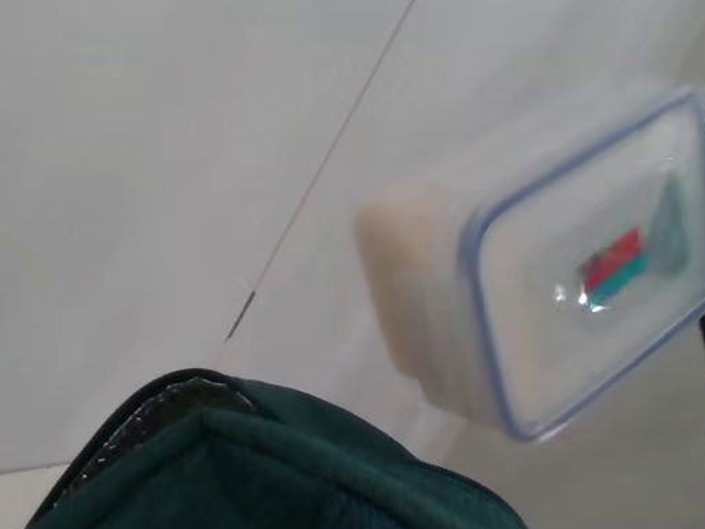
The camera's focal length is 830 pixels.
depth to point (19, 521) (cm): 45
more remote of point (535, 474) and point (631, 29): point (535, 474)
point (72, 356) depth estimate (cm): 47
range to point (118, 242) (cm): 45
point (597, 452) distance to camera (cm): 142
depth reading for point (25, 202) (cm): 38
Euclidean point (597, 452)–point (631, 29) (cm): 70
